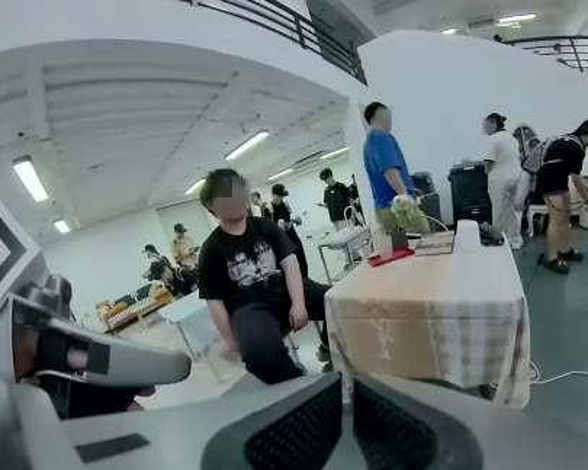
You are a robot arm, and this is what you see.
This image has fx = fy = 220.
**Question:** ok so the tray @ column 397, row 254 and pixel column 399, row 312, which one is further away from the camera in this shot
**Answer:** The tray @ column 397, row 254 is the farther one.

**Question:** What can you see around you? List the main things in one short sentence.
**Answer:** I can see several people, a cloth-covered table with a plant and a red item on it, other tables, a bench, black equipment, ceiling lights and a railing above.

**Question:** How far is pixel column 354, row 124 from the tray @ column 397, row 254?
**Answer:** Roughly 2.78 metres.

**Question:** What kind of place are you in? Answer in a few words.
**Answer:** A large indoor room with white walls

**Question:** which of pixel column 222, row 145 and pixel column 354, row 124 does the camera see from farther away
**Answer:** I'd go with pixel column 222, row 145.

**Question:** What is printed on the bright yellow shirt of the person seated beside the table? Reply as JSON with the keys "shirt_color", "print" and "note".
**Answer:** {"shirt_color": "black", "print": "a pale graphic on the front", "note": "The seated person's shirt is black, not yellow."}

